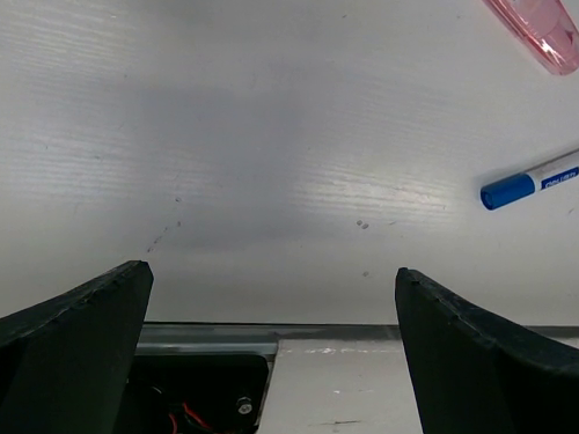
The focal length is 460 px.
Input: Camera distance of the spot at (440, 97)? In cm, please.
Output: About 26.6cm
Input: distance from camera to the spot at (417, 376)? In cm, please.
Output: About 12.3cm
Input: Is the spot at (364, 424) more in the foreground than the spot at (375, 278)?
Output: Nope
Input: Is it more than 50cm from the camera to the spot at (239, 76)?
Output: Nope
Input: Out of the spot at (501, 208) and the spot at (268, 427), which one is the farther away?
Output: The spot at (268, 427)
Input: Give an estimate of the distance between the spot at (440, 97) and the spot at (417, 376). In cm, please.
Output: About 19.0cm
Input: Work out how far the spot at (268, 427) is from the spot at (364, 424). In cm, please.
Output: About 8.8cm
